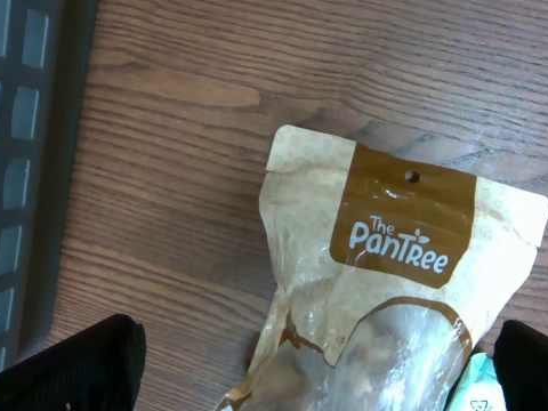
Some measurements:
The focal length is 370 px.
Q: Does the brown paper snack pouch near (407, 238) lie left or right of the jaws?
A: Right.
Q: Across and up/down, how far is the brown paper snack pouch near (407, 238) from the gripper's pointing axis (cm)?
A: 4.6 cm right, 2.3 cm down.
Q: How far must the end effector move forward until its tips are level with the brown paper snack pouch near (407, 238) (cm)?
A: ~8.8 cm.
